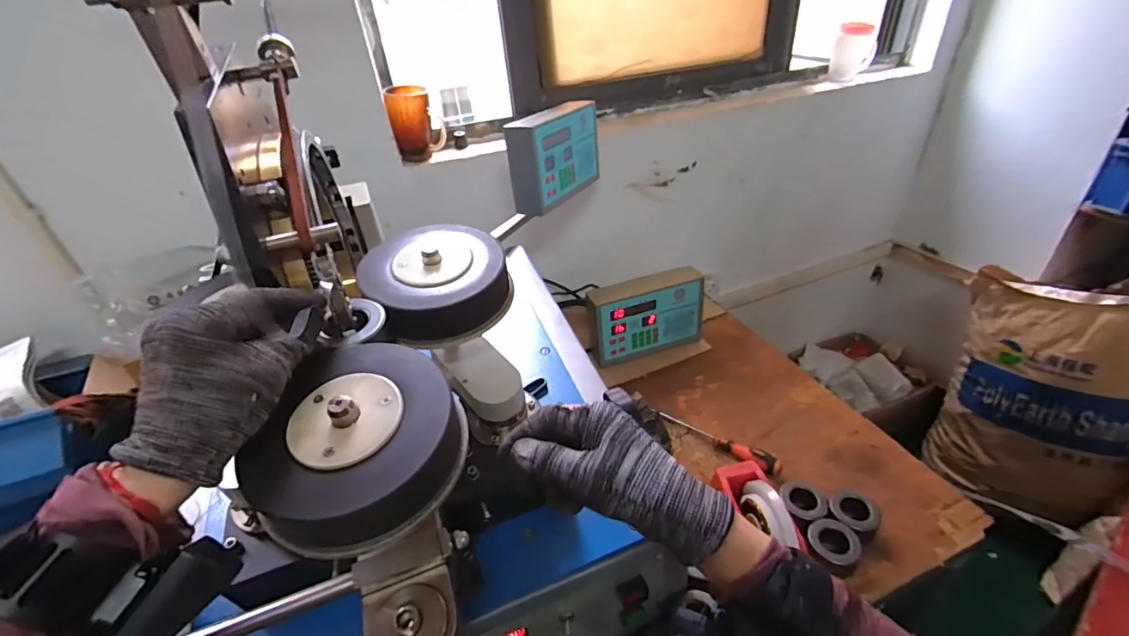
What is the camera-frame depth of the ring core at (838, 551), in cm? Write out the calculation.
Opposite edges: (809, 525), (856, 565)
Physical size across the line of sight ≈ 8.0 cm
Size in pixels = sqrt((856 - 809)^2 + (565 - 525)^2) = 62 px
Focal length ≈ 480 px
Distance = focal length * physical size / size in pixels = 480 * 8.0 / 62 = 61.9 cm
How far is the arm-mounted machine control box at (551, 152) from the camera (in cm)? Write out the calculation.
Opposite edges: (544, 110), (543, 215)
Physical size across the line of sight ≈ 19.4 cm
Size in pixels = sqrt((544 - 543)^2 + (215 - 110)^2) = 105 px
Distance = focal length * physical size / size in pixels = 480 * 19.4 / 105 = 88.7 cm
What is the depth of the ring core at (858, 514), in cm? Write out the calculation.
Opposite edges: (832, 497), (875, 534)
Physical size across the line of sight ≈ 7.7 cm
Size in pixels = sqrt((875 - 832)^2 + (534 - 497)^2) = 57 px
Distance = focal length * physical size / size in pixels = 480 * 7.7 / 57 = 64.8 cm
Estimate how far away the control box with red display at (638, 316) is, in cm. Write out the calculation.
Opposite edges: (591, 330), (703, 301)
Physical size across the line of sight ≈ 23.1 cm
Size in pixels = sqrt((703 - 591)^2 + (330 - 301)^2) = 116 px
Distance = focal length * physical size / size in pixels = 480 * 23.1 / 116 = 95.6 cm
